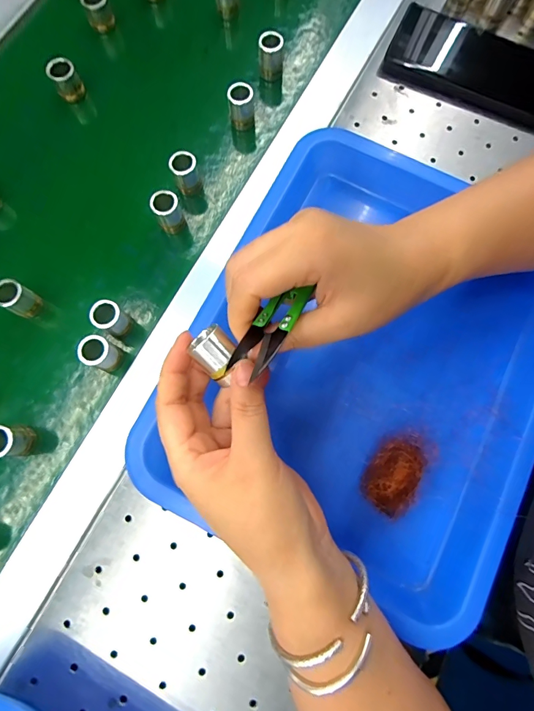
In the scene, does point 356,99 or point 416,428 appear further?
point 356,99

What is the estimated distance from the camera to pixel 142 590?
26.5 cm

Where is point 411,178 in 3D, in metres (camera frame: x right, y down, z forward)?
(0.119, -0.146, 0.304)

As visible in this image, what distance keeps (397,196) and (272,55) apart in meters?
0.181

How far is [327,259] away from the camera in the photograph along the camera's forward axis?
17.3cm

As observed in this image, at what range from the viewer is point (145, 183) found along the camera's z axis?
35.4 centimetres

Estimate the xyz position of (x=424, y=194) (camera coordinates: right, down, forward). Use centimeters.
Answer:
(13.2, -13.5, 30.9)

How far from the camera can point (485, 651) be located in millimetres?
409

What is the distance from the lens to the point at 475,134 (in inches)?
13.70

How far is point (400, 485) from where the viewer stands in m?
0.244

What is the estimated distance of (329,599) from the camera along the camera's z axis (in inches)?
7.32

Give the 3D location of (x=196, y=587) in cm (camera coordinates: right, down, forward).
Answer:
(-5.1, 16.8, 26.6)

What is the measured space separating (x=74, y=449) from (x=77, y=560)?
80 mm

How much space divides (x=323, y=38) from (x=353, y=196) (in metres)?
0.186

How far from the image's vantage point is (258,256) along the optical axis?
0.181m

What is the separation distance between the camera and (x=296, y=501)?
186mm

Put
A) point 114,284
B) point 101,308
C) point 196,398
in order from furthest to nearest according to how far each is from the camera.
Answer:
point 114,284
point 101,308
point 196,398

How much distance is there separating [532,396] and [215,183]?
1.046ft

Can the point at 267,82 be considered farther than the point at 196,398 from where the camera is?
Yes

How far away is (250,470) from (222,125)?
33.1cm

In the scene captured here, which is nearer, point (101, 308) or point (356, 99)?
point (101, 308)

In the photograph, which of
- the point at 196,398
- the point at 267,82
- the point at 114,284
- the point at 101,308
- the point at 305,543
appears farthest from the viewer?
the point at 267,82

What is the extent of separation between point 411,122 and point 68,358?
14.83 inches
